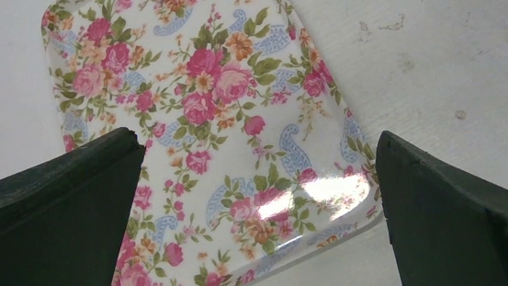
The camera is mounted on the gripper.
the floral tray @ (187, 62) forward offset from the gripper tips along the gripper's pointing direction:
14.2 centimetres.
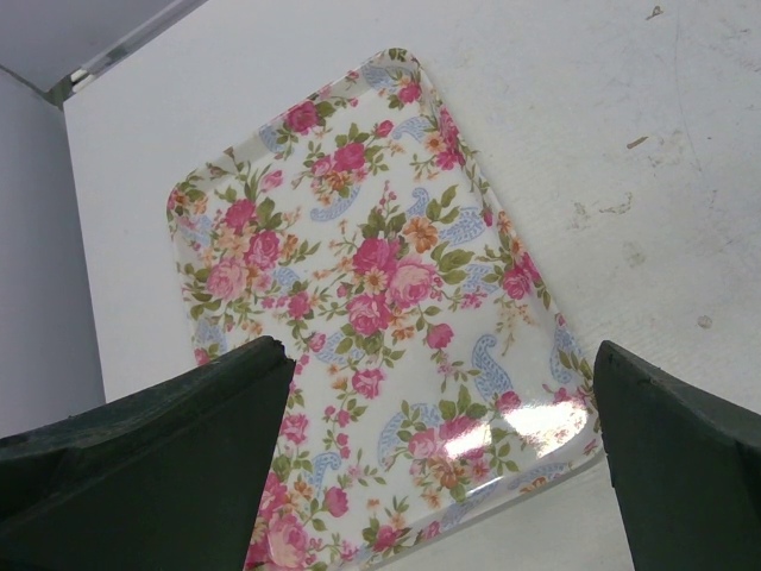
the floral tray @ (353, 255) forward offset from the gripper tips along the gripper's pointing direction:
14.3 centimetres.
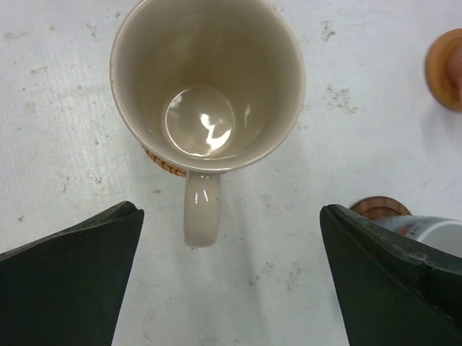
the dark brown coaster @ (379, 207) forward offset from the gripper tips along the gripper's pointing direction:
9.2 centimetres.
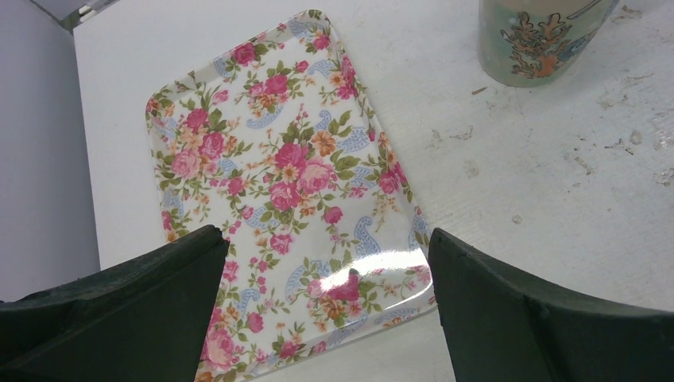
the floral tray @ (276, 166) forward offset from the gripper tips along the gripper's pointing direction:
13.5 centimetres.
